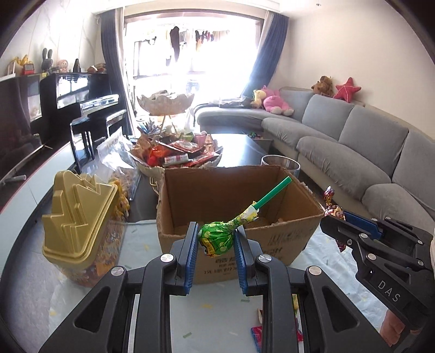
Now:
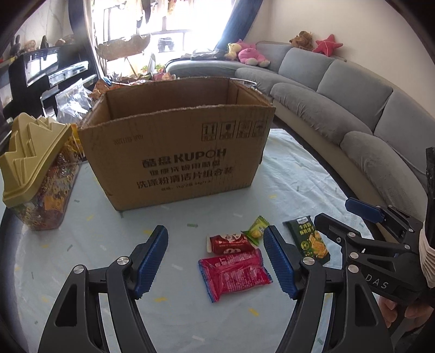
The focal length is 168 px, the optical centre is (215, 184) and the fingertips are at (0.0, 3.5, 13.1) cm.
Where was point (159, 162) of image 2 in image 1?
[230, 260]
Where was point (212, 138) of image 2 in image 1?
[275, 243]
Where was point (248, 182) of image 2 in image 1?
[289, 263]
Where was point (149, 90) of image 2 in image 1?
[206, 176]
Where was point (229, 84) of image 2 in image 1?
[279, 172]
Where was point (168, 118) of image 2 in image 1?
[247, 234]
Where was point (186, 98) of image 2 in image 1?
[239, 186]
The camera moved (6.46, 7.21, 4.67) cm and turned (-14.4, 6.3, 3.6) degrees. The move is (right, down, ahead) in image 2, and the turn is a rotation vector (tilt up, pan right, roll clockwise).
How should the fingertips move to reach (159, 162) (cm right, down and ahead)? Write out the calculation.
Match in image 1: (230, 260)
Lens distortion: too large to triangulate
Depth by eye: about 18.6 cm
Right of the camera: about -6.5 cm
Down from the camera: about -2.6 cm
From the fingertips = (right, down, depth) - fingertips = (-6.5, -2.6, 18.6) - (0.0, 3.5, 13.1) = (-6.5, -6.1, 5.5) cm
If I closed now, would that point be between the fingertips? no
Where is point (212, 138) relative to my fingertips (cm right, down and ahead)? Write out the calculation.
Match in image 1: (275, 243)
Lens distortion: too large to triangulate
Depth by eye: about 18.4 cm
Right of the camera: about -0.4 cm
Down from the camera: about -5.2 cm
From the fingertips = (right, down, depth) - fingertips = (-0.4, -5.2, 18.4) - (0.0, 3.5, 13.1) = (-0.4, -8.7, 5.3) cm
If I closed now, would that point be between the fingertips? no
